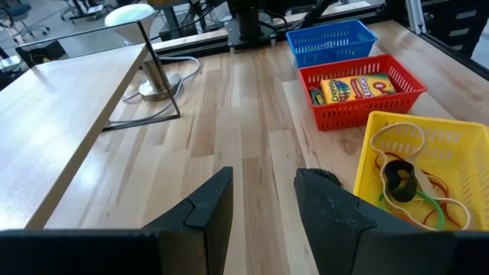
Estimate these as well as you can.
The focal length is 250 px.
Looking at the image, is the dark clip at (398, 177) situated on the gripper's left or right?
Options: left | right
right
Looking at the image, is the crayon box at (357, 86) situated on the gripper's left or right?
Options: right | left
right
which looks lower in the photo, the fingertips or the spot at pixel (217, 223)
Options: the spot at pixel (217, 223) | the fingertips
the spot at pixel (217, 223)
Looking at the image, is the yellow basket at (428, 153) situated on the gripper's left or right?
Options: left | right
right
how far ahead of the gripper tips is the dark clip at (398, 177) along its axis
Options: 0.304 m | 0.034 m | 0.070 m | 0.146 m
0.146 m
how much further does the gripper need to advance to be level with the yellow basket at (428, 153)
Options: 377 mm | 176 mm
176 mm
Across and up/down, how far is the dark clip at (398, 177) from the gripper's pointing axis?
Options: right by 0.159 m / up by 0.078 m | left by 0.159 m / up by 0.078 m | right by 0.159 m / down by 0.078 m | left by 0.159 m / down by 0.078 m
right by 0.159 m / down by 0.078 m
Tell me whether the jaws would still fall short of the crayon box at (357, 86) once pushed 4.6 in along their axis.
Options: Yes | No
Yes
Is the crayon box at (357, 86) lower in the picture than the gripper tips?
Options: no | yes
no
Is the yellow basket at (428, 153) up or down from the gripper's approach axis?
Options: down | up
down
